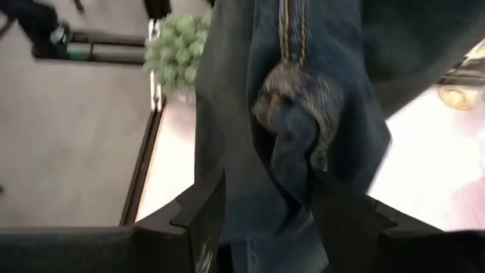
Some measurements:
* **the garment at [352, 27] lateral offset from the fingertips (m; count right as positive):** 0.032
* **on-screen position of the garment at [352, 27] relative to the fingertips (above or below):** above
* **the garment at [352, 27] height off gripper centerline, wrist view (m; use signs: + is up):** 0.062
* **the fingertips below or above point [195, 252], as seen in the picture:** above
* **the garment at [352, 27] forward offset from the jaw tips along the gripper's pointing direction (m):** 0.010
